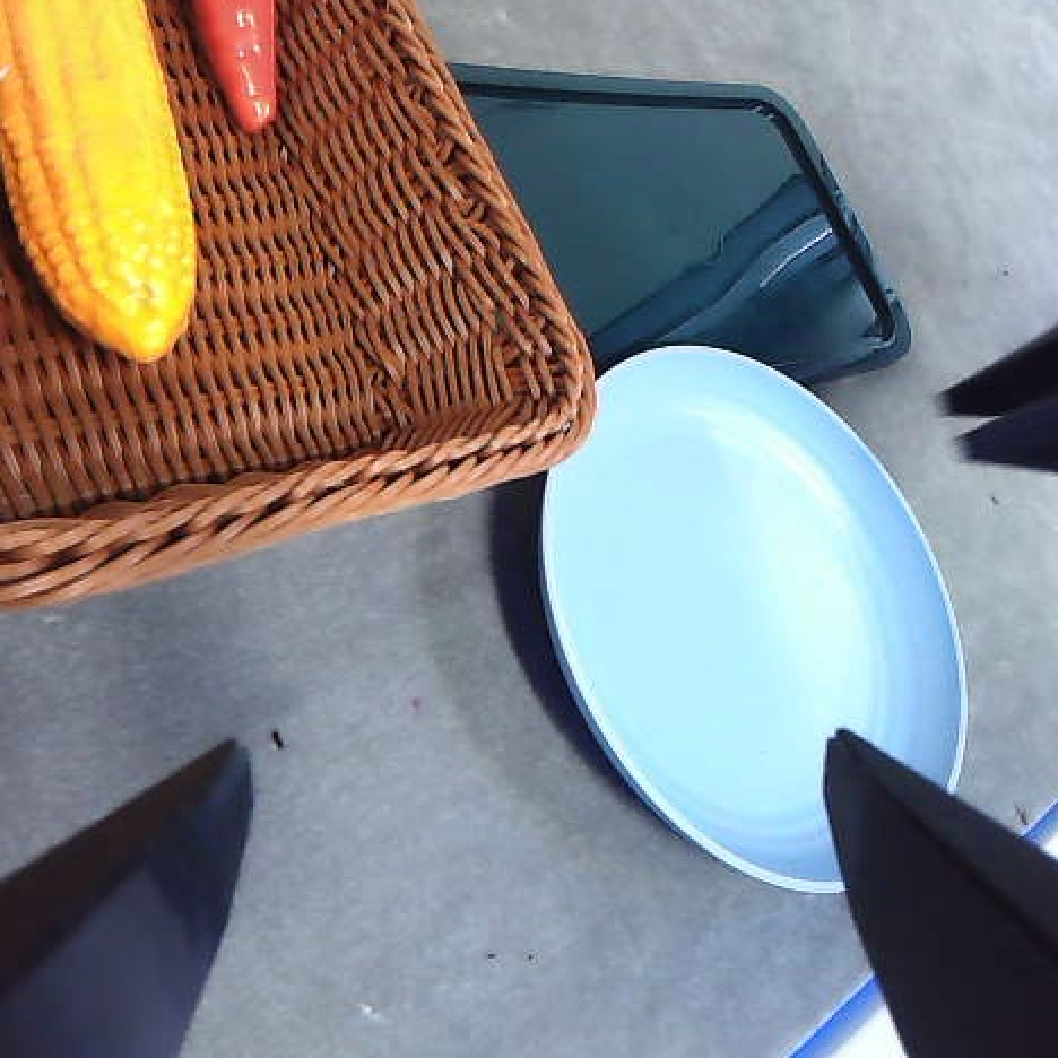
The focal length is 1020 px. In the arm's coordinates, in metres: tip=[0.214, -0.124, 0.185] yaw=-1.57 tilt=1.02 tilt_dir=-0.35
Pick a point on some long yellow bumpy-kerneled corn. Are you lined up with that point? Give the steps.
Long yellow bumpy-kerneled corn: pixel (80, 152)
Spot straight below the gripper: (209, 972)
Gap right in the picture ≈ -0.077 m
Gap up in the picture ≈ 0.172 m
Picture right, in the arm's axes = (cos(yaw), sin(yaw)) = (cos(-1.57), sin(-1.57)) = (0.001, -1.000)
Picture up, in the arm's axes = (-sin(yaw), cos(yaw)) = (1.000, 0.001)
Move = gap right × picture right + gap up × picture up = -0.077 × (0.001, -1.000) + 0.172 × (1.000, 0.001) = (0.172, 0.077) m
Goal = tip + move = (0.214, -0.124) + (0.172, 0.077) = (0.386, -0.047) m
Length of the move = √(0.172² + 0.077²) = 0.188 m
Lined up (within 0.02 m)? 0.188 ≥ 0.02, so no
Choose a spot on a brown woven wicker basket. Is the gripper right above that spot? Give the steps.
Brown woven wicker basket: pixel (365, 460)
Spot straight below the gripper: (209, 972)
Gap right in the picture ≈ 0.003 m
Gap up in the picture ≈ 0.107 m
Picture right, in the arm's axes = (cos(yaw), sin(yaw)) = (cos(-1.57), sin(-1.57)) = (0.001, -1.000)
Picture up, in the arm's axes = (-sin(yaw), cos(yaw)) = (1.000, 0.001)
Move = gap right × picture right + gap up × picture up = 0.003 × (0.001, -1.000) + 0.107 × (1.000, 0.001) = (0.107, -0.003) m
Goal = tip + move = (0.214, -0.124) + (0.107, -0.003) = (0.321, -0.127) m
Length of the move = √(0.107² + (-0.003)²) = 0.107 m
Lined up (within 0.02 m)? 0.107 ≥ 0.02, so no
